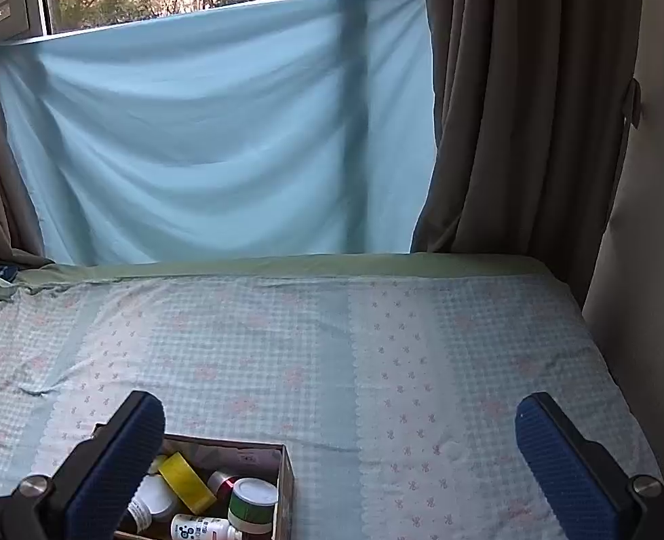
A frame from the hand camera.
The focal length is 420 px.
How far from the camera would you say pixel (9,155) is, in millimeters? 943 millimeters
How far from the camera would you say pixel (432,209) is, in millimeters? 984 millimeters
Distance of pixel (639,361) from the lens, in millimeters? 754 millimeters
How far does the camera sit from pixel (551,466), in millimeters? 89 millimeters
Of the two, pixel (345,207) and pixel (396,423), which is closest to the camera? Pixel (396,423)
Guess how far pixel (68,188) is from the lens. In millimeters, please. 1131 millimeters
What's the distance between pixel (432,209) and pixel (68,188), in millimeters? 1108 millimeters
